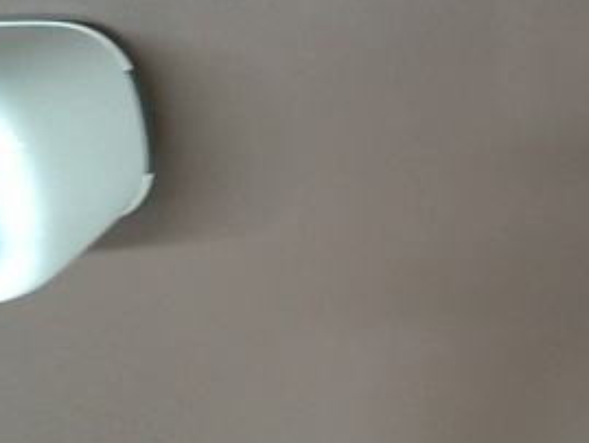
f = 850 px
Which lies at the greater depth: the point at (18, 224) or the point at (408, 240)? -> the point at (408, 240)
I want to know how far the point at (397, 229) is from the camera. -> about 592 mm
The point at (449, 424) or the point at (583, 36), which one's closer? -> the point at (583, 36)
How far is the point at (397, 229) away from the point at (16, 378)? -> about 310 mm
